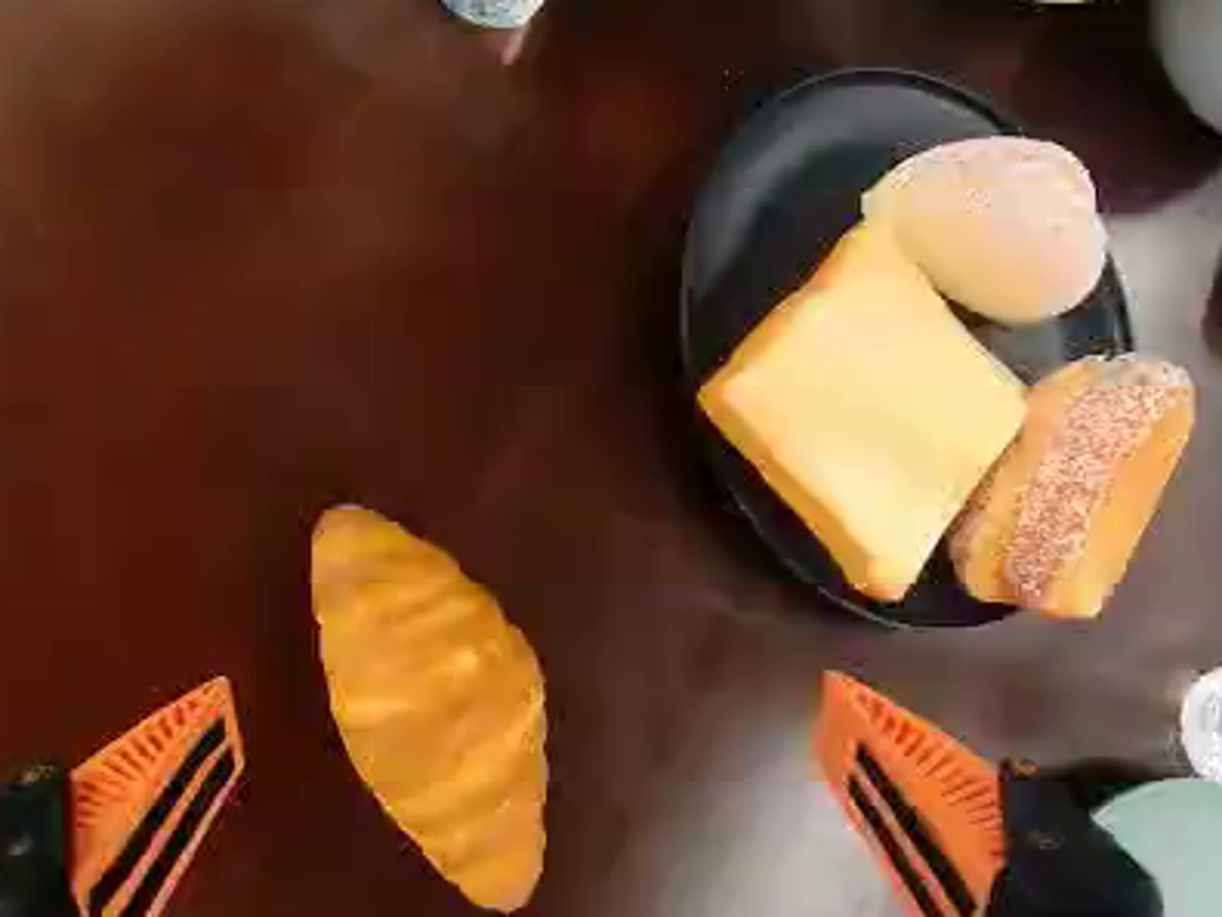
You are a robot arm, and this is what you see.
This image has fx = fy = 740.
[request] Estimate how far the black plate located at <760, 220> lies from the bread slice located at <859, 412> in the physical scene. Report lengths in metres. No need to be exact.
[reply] 0.10 metres
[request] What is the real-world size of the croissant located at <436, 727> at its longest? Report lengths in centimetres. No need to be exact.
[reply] 12 centimetres
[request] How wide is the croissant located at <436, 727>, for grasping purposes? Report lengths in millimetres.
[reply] 66 millimetres
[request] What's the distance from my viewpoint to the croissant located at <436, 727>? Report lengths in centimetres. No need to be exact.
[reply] 22 centimetres
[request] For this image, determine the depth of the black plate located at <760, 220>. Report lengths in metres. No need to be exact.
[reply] 0.32 metres
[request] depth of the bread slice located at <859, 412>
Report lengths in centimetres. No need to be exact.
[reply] 28 centimetres
